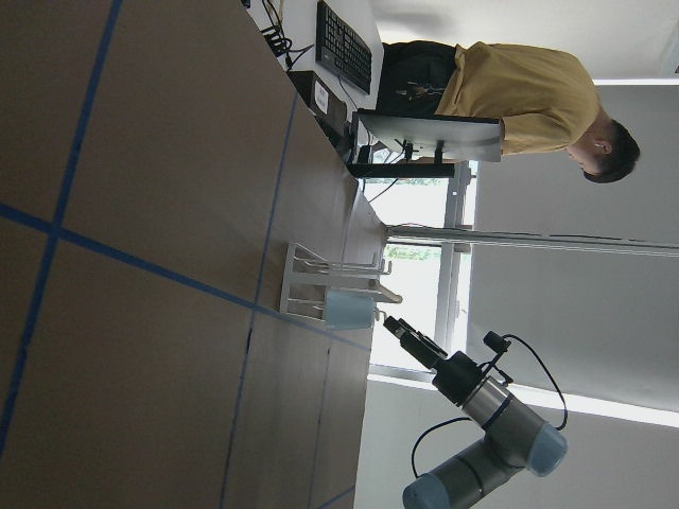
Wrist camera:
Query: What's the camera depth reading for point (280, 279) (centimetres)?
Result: 90.1 centimetres.
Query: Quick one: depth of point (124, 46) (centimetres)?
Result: 50.5 centimetres.
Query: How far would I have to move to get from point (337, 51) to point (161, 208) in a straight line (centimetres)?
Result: 101.5 centimetres.
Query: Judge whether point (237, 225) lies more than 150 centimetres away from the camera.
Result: No.
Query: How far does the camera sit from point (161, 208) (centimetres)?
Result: 58.9 centimetres.
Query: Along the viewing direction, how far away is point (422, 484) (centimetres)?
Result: 83.9 centimetres.
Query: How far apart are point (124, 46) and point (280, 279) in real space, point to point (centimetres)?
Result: 48.6 centimetres.
